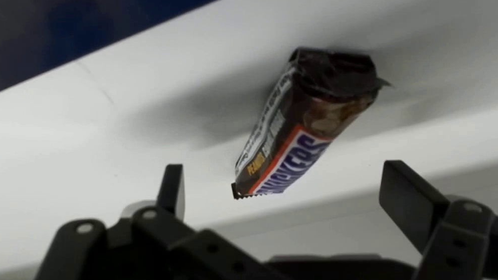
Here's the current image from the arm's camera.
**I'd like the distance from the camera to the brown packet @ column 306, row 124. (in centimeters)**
around 13.6 cm

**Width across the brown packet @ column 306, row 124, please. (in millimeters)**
around 33 mm

